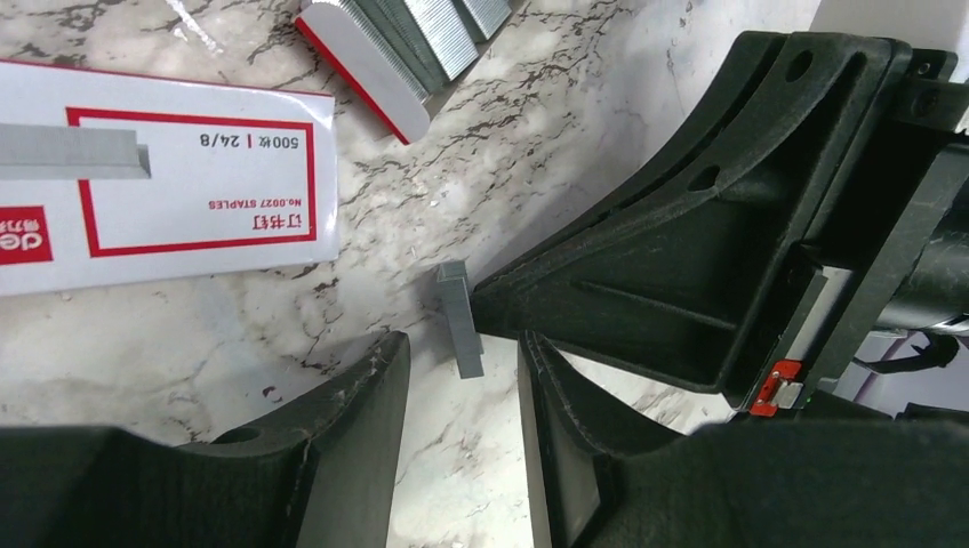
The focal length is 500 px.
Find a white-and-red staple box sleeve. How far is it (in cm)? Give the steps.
Position in the image: (159, 171)
Opposite edges: (169, 80), (169, 276)
Size in the image = 276 - 80 = 196 px
Physical size ~ 3.8 cm
Distance from the camera = focal length * physical size / size in the image = 500 * 3.8 / 196 = 9.7 cm
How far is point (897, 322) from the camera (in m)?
0.145
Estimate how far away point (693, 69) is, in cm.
21.6
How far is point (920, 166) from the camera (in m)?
0.113
